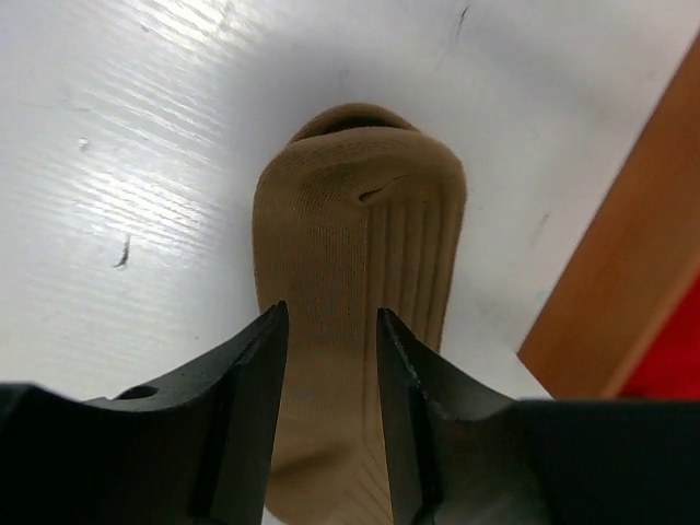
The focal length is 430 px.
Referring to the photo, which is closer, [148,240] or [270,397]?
[270,397]

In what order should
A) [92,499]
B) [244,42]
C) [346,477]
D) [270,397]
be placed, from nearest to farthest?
[92,499] < [270,397] < [244,42] < [346,477]

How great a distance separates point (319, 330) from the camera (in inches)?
6.78

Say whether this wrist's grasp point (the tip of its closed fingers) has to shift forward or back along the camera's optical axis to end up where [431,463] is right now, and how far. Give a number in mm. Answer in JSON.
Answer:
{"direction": "back", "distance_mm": 93}

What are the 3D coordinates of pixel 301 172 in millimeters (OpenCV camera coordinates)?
(-16, -31, 144)

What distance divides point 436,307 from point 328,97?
95 millimetres

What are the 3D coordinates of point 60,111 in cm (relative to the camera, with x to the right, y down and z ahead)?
(-9.3, -5.0, 13.7)

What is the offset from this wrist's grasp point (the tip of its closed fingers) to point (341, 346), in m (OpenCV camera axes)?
(0.003, 0.016, 0.027)

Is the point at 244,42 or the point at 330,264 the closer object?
the point at 244,42

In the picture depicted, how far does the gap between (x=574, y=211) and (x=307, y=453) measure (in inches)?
6.29

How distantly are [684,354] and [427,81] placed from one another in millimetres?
154

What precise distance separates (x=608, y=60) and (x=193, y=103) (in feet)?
0.50

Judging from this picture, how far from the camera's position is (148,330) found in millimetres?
172

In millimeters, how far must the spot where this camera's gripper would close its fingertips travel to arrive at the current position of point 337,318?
23

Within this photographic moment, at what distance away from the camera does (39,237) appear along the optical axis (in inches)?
5.97

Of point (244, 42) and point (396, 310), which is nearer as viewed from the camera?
point (244, 42)

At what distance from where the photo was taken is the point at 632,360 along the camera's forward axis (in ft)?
0.51

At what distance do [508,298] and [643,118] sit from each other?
0.299ft

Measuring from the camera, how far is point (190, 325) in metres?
0.17

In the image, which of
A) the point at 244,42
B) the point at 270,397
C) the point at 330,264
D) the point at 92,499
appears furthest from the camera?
the point at 330,264

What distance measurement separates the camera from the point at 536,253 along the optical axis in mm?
188

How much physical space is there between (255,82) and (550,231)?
0.442 ft

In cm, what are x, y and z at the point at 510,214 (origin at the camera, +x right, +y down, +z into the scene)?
(6.8, -2.1, 17.9)

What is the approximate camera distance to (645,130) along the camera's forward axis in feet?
0.56

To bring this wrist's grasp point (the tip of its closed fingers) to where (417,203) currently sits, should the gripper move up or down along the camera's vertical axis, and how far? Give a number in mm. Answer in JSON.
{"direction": "up", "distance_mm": 40}

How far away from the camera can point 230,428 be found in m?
0.08

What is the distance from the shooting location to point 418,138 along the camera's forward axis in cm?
14.6
